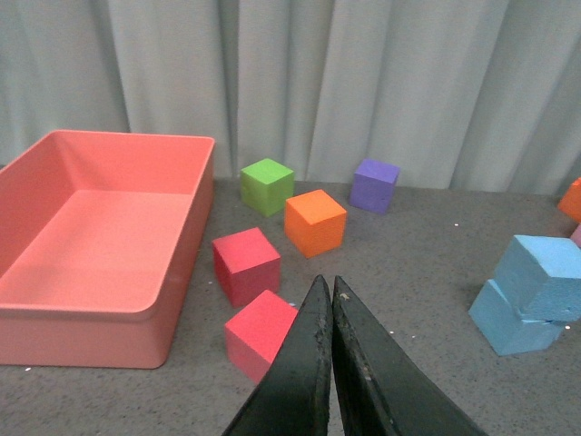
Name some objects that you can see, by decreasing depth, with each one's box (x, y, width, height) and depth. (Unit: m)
1. orange cube: [557, 178, 24, 45]; 0.630 m
2. purple cube: [350, 159, 49, 54]; 0.573 m
3. gray curtain: [0, 0, 581, 193]; 0.570 m
4. pink cube: [571, 224, 10, 24]; 0.561 m
5. green cube: [241, 158, 53, 59]; 0.535 m
6. pink plastic bin: [0, 131, 214, 237]; 0.511 m
7. orange cube: [284, 190, 63, 68]; 0.462 m
8. pink cube: [212, 227, 69, 80]; 0.395 m
9. light blue cube: [468, 280, 98, 76]; 0.378 m
10. light blue cube: [494, 235, 87, 87]; 0.334 m
11. pink cube: [225, 290, 73, 94]; 0.323 m

